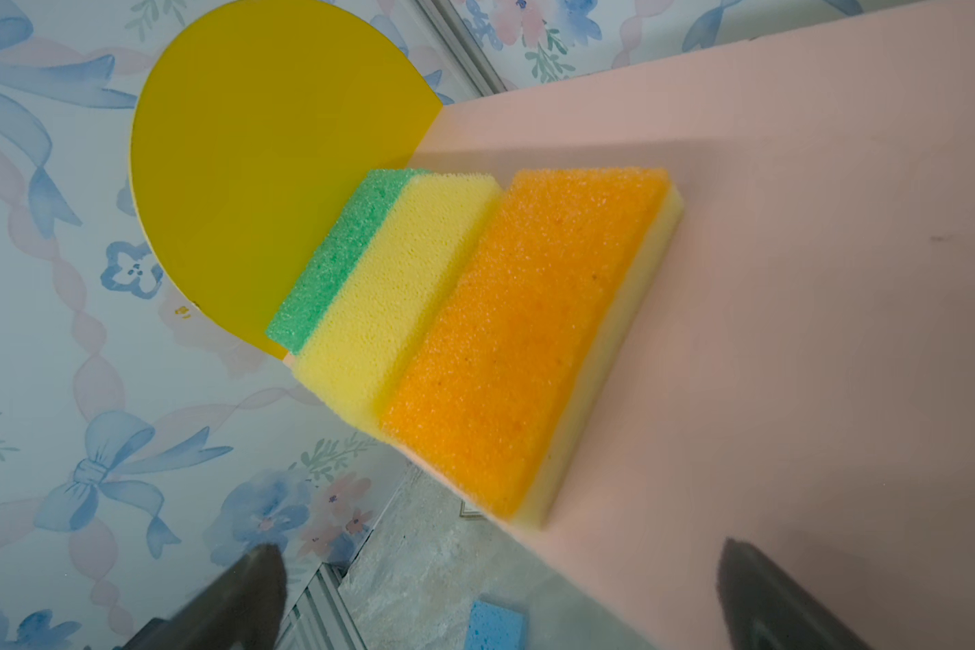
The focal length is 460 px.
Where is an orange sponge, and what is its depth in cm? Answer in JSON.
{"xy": [488, 406], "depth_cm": 14.5}
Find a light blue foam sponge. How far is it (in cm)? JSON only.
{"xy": [492, 646], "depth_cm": 52.3}
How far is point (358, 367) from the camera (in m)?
0.188
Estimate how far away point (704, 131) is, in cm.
17.7
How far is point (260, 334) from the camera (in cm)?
27.2
